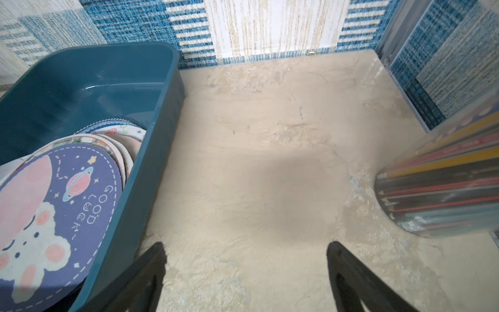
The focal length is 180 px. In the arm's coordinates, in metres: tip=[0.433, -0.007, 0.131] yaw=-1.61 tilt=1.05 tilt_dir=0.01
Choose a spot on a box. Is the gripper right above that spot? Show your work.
Box: pixel (80, 80)
Going straight down, the gripper lands at: (255, 267)
Offset right in the image ≈ -0.327 m
Offset up in the image ≈ 0.282 m
Image right, in the arm's axes = (cos(yaw), sin(yaw)) = (cos(-1.61), sin(-1.61)) = (-0.039, -0.999)
Image up, in the arm's axes = (-sin(yaw), cos(yaw)) = (0.999, -0.039)
Move = offset right × image right + offset up × image up = -0.327 × (-0.039, -0.999) + 0.282 × (0.999, -0.039) = (0.294, 0.316) m
New position = tip + move = (0.433, -0.007) + (0.294, 0.316) = (0.727, 0.309) m
Length of the move = √(0.294² + 0.316²) = 0.432 m
Lined up (within 0.02 m)? 0.432 ≥ 0.02, so no
